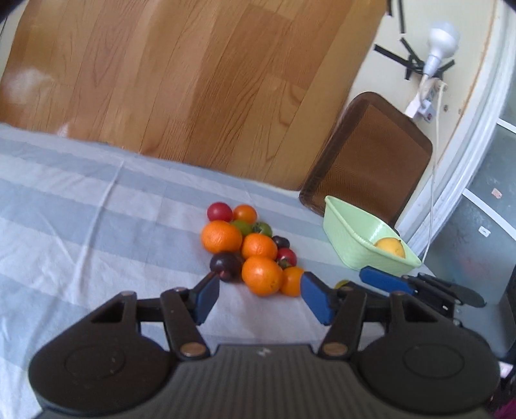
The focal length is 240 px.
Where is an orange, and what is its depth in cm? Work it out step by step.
Location: (262, 274)
Endpoints: (242, 267), (281, 285)
Apparent span = sqrt((281 - 242)**2 + (285 - 267)**2) = 43 px
True span ~ 3.7 cm
Distance = focal length * true span / apparent span = 240 * 3.7 / 43 = 20.7 cm
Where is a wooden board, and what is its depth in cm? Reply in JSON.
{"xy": [241, 88], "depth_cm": 39.4}
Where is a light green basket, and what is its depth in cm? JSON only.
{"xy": [352, 240], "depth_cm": 32.4}
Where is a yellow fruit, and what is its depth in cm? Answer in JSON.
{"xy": [391, 245], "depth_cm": 35.3}
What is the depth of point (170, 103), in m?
0.373
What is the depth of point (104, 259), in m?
0.168
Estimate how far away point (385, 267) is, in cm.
33.2
